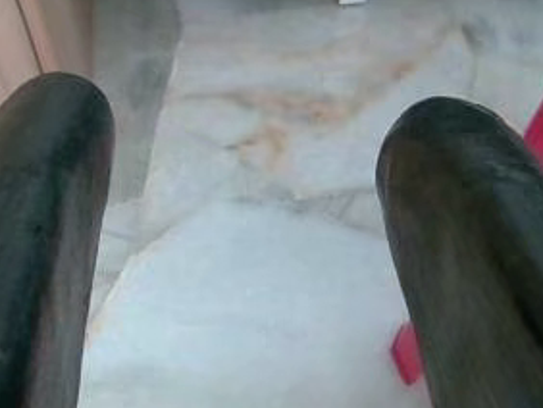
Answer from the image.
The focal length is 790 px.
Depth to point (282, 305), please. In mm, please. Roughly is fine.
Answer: Approximately 817 mm
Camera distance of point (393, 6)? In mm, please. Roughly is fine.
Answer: Approximately 1076 mm
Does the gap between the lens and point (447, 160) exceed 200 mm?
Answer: No
